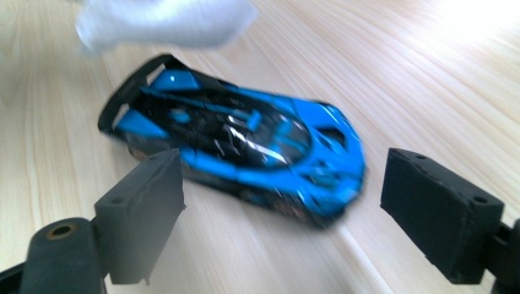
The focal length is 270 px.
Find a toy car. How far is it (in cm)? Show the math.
Location: (270, 145)
Opposite edges: (115, 93), (362, 178)
Apparent size = sqrt((362 - 115)**2 + (178 - 93)**2) = 261 px
Real size ~ 14.9 cm
Depth = focal length * real size / apparent size = 270 * 14.9 / 261 = 15.4 cm
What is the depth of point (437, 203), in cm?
6.7
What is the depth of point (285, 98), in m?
0.159
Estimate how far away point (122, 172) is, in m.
0.165
